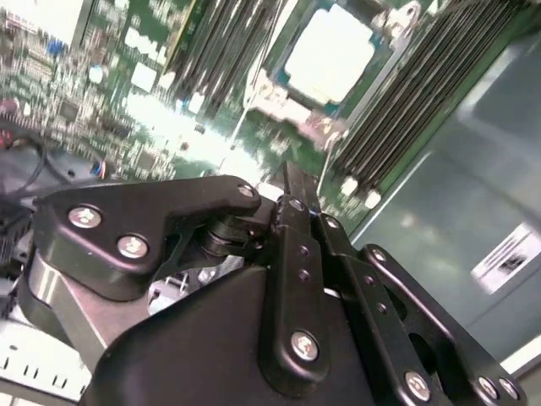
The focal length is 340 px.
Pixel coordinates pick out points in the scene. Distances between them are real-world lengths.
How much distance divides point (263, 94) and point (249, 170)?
0.184 ft

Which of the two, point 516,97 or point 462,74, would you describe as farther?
point 462,74

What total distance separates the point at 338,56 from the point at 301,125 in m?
0.047

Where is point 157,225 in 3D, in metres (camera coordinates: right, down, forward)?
(-0.026, 0.006, 0.078)

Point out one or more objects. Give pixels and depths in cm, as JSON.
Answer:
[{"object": "cpu", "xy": [331, 55], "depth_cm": 20.2}]

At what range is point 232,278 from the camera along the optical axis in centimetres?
8.0

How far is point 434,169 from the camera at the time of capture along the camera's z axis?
217mm

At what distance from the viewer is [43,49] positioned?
0.207m

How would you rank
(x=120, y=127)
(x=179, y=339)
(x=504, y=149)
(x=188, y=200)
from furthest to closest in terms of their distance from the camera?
(x=120, y=127) > (x=504, y=149) > (x=188, y=200) > (x=179, y=339)

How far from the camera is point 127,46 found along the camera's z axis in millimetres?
207

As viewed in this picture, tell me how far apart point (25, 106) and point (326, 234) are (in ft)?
0.735

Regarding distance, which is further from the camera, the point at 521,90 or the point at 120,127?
the point at 120,127

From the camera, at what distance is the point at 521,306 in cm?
12.8

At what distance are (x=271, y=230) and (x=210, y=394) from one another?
6.1 centimetres

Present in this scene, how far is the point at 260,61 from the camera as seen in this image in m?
0.209

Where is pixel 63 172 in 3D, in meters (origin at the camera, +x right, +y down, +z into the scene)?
(-0.160, -0.022, 0.258)

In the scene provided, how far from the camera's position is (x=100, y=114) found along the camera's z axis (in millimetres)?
225

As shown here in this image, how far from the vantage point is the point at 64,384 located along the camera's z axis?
0.226 meters
